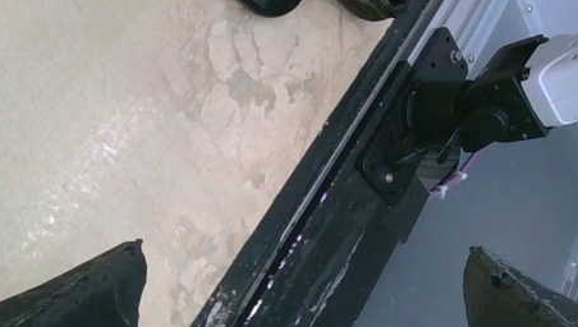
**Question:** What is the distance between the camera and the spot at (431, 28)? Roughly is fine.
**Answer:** 0.58 m

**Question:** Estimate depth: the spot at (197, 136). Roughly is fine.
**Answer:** 0.41 m

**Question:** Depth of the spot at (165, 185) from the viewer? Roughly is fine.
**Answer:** 0.39 m

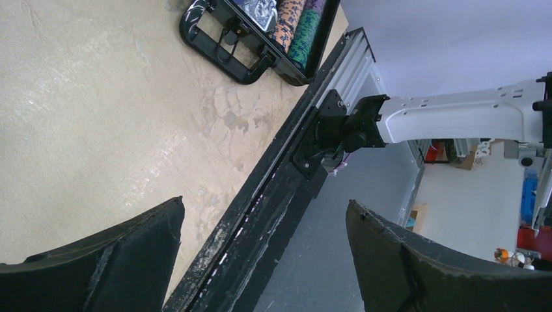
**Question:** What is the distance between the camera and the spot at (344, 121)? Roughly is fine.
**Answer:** 0.51 m

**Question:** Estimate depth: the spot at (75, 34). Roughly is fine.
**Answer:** 0.29 m

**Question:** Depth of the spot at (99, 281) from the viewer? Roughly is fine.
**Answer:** 0.08 m

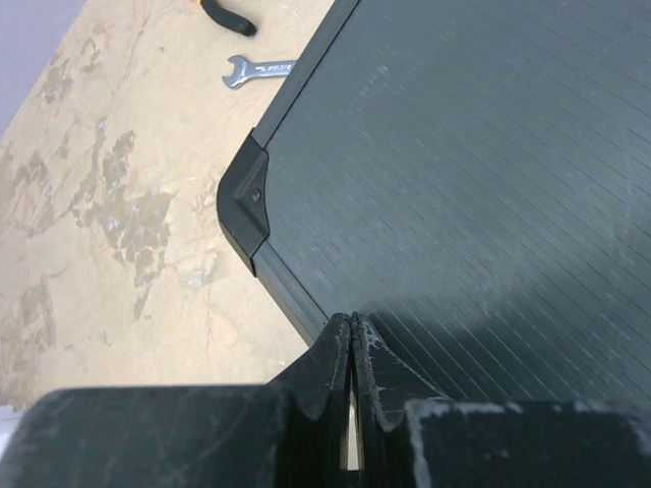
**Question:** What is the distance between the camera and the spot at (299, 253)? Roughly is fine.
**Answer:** 0.17 m

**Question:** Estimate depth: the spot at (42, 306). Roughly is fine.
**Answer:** 0.51 m

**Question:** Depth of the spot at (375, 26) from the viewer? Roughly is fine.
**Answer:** 0.16 m

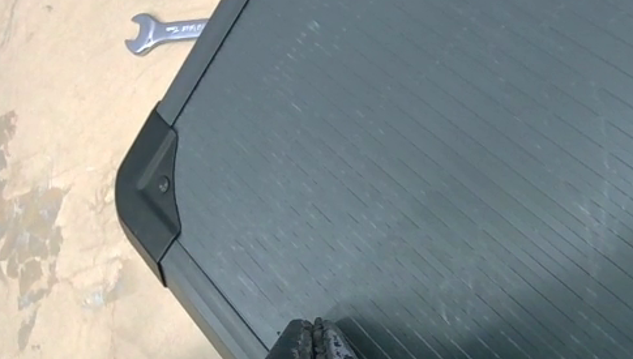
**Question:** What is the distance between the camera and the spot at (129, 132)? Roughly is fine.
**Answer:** 0.35 m

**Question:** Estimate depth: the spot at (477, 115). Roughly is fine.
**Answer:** 0.13 m

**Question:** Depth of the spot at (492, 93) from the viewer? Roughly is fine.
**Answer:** 0.13 m

